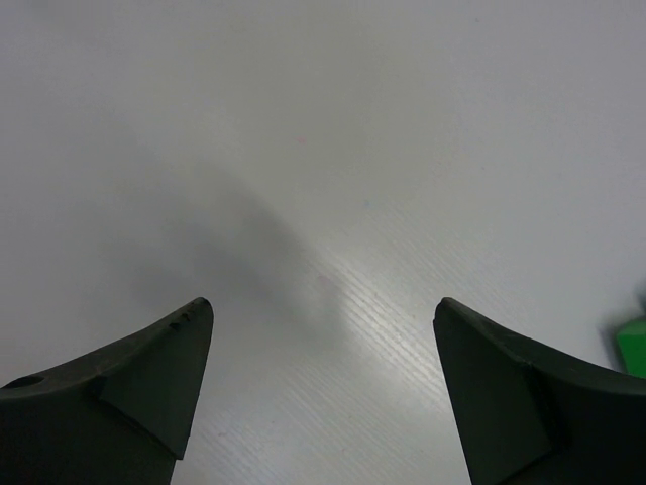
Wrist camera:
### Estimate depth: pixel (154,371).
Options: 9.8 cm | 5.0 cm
9.8 cm

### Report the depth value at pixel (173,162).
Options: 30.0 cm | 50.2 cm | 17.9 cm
30.0 cm

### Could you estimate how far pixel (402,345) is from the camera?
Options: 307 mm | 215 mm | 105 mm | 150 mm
307 mm

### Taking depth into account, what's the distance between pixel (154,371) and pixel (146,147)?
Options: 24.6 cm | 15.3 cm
24.6 cm

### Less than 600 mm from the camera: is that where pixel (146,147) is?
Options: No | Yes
Yes

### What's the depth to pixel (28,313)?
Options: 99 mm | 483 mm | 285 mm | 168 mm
285 mm

